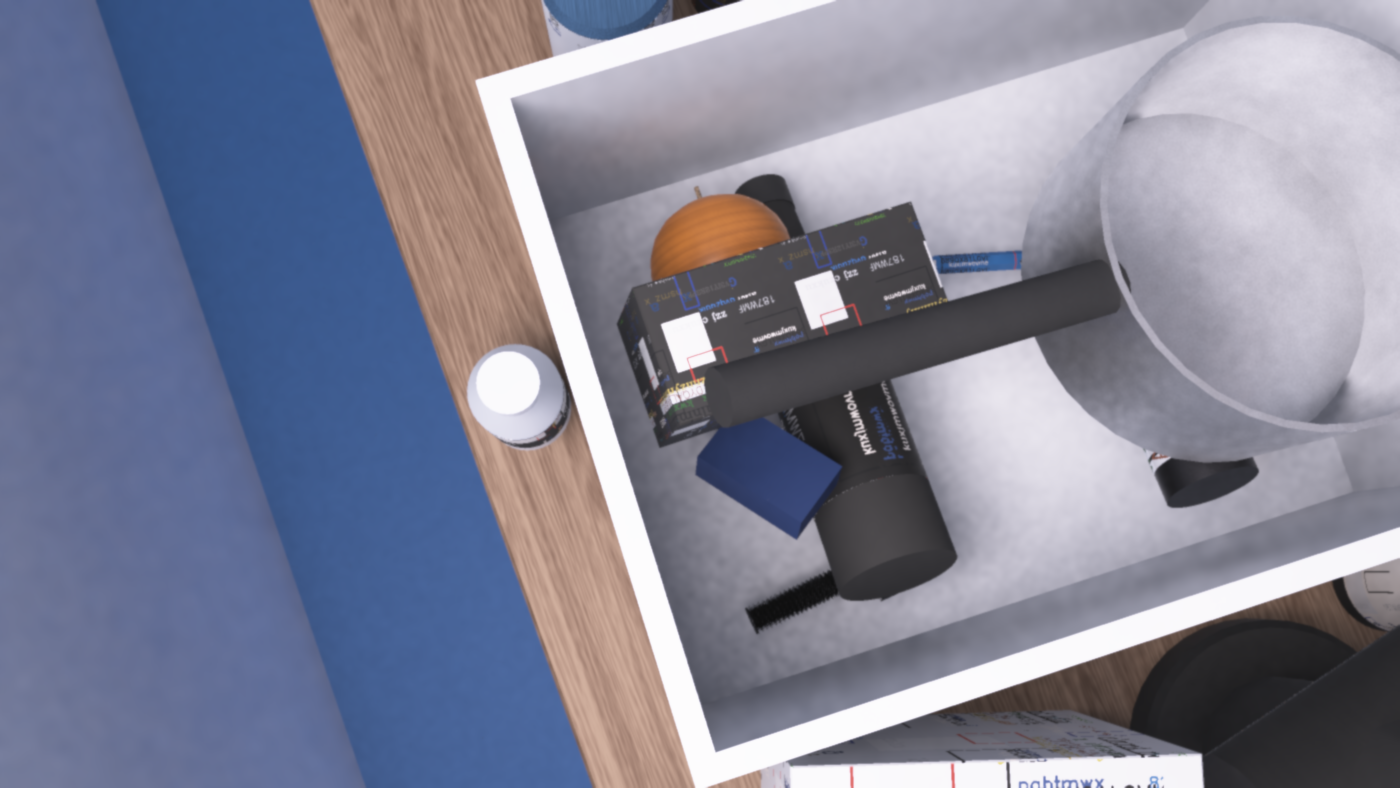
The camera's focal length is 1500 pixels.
(1) Would you say the point at (885,608) is behind the block near (769,473), depth-wise, from the camera's view?
Solution: yes
(2) In this photo, does the box near (769,307) lie less than 90 centimetres from the point the shot was taken from?
Solution: yes
(3) Along the viewing direction, how far away is the bottle near (519,397) (cm)?
Solution: 71.6
(4) Quick one: depth of the pot near (1206,251) (cm)?
Solution: 67.7
(5) What distance separates the box near (769,307) from the bottle near (519,397) (cm)?
Solution: 14.1
(6) Is the point at (759,519) or the point at (681,329) the nearer one?
Solution: point at (681,329)
(7) The point at (1073,738): more than 100 centimetres from the lens or not?
Solution: no
